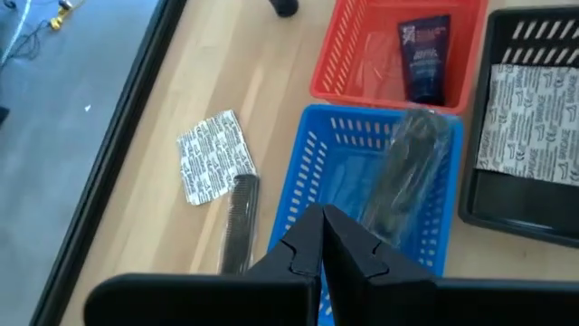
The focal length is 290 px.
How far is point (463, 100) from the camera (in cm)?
19.9
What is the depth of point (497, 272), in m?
0.210
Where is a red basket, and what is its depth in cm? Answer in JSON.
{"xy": [344, 54], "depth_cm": 27.2}
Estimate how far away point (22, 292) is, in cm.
153.1
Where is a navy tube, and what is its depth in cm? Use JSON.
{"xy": [423, 59], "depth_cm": 25.0}
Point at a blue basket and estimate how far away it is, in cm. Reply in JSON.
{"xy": [311, 163], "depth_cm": 24.7}
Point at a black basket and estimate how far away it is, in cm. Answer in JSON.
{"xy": [507, 204], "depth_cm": 21.8}
